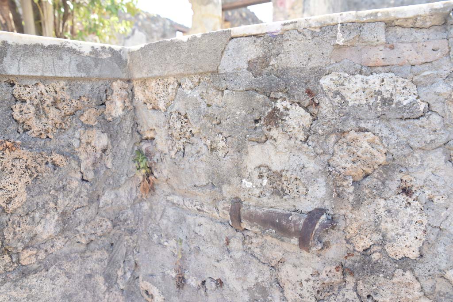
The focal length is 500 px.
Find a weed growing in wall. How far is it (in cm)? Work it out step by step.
Position in the image: (144, 172)
Opposite edges: (139, 150), (147, 194)
Apparent size = sqrt((147 - 139)^2 + (194 - 150)^2) = 45 px
Physical size: about 15.0 cm
Distance = focal length * physical size / apparent size = 500 * 15.0 / 45 = 166.7 cm
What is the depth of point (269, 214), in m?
1.34
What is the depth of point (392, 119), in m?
1.19
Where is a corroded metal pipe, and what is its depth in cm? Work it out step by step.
Position in the image: (281, 222)
Opposite edges: (229, 213), (333, 225)
Apparent size = sqrt((333 - 229)^2 + (225 - 213)^2) = 105 px
Physical size: about 27.1 cm
Distance = focal length * physical size / apparent size = 500 * 27.1 / 105 = 129.0 cm
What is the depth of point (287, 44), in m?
1.28
